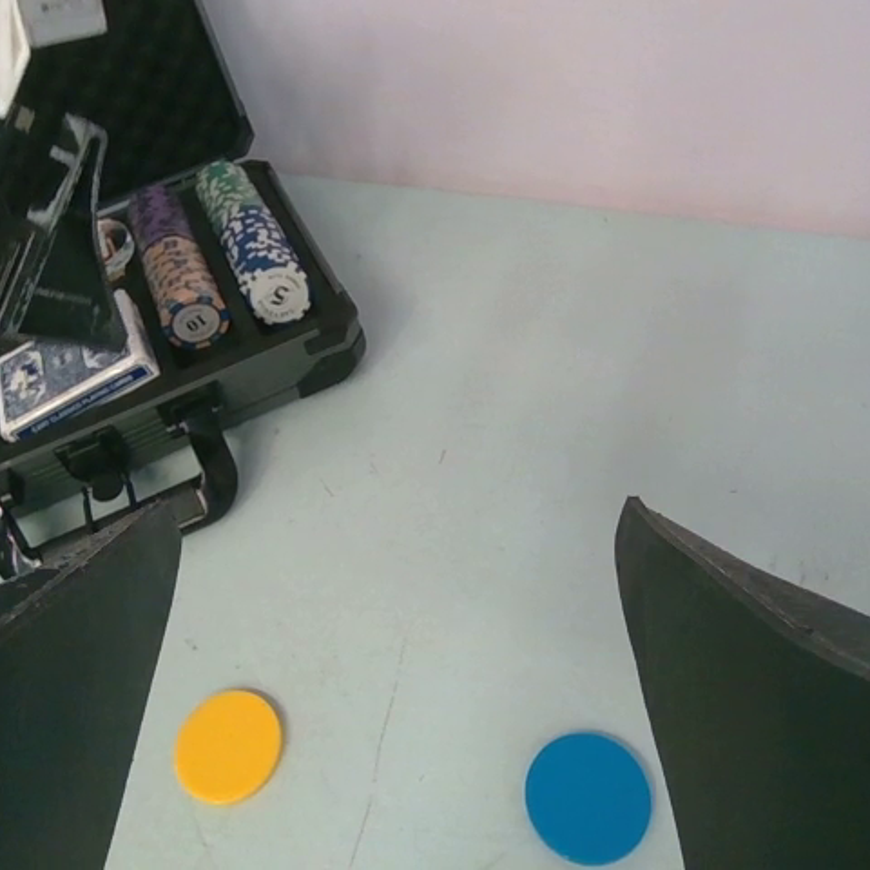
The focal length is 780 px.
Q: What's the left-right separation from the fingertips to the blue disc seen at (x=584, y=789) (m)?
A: right 0.076 m
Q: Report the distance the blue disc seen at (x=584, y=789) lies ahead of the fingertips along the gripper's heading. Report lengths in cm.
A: approx. 0.6 cm
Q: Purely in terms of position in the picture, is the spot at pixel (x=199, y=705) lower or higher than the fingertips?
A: lower
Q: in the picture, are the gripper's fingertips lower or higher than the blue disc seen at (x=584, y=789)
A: higher
